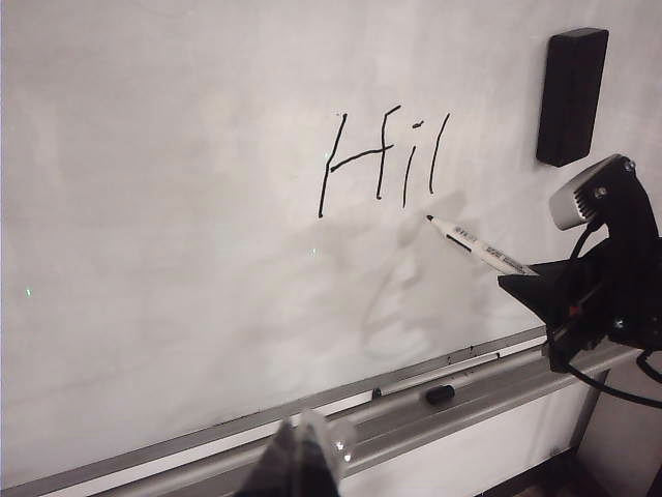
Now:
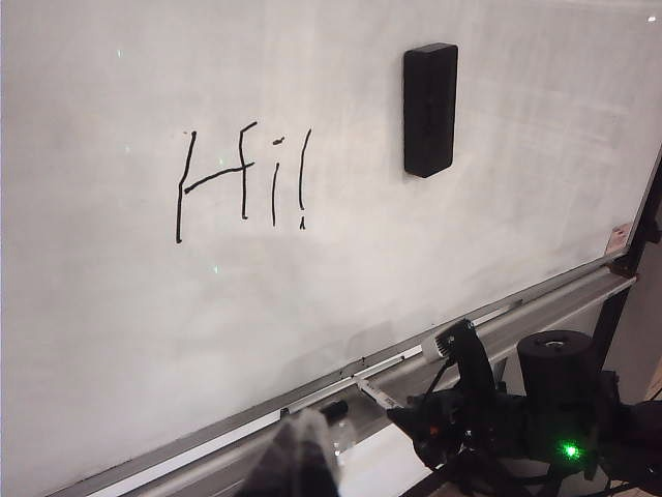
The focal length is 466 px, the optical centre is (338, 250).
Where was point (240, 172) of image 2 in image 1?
[380, 154]
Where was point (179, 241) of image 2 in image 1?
[320, 216]
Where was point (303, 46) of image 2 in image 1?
[452, 31]
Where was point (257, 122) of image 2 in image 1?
[400, 106]
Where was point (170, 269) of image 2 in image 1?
[310, 241]
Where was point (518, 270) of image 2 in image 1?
hidden
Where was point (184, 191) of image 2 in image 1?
[330, 169]
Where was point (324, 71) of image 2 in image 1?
[468, 56]
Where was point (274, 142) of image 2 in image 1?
[414, 125]
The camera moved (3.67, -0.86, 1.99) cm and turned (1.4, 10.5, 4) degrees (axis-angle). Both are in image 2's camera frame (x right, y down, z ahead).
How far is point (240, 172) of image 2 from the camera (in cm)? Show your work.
Same point in image 1: (380, 154)
Lens distortion: small
Corrected for the turn = (380, 154) rotated by (-1.4, -10.5, -4) degrees = (288, 166)
Parallax in x = 288 − 240 = 48 px
Pixels from centre = 288 − 338 = -50 px
Depth = (focal length × move right − pixels from centre × move ahead) ÷ parallax = (466 × 3.67 − (-50) × 1.99) ÷ 48 = (1710.22 − (-99.5)) ÷ 48 = 1809.72 ÷ 48 = 37.7 cm
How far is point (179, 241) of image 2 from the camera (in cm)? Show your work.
Same point in image 1: (320, 216)
Lens distortion: small
Corrected for the turn = (320, 216) rotated by (-1.4, -10.5, -4) degrees = (231, 231)
Parallax in x = 231 − 179 = 52 px
Pixels from centre = 231 − 338 = -107 px
Depth = (focal length × move right − pixels from centre × move ahead) ÷ parallax = (466 × 3.67 − (-107) × 1.99) ÷ 52 = (1710.22 − (-212.93)) ÷ 52 = 1923.15 ÷ 52 = 37.0 cm
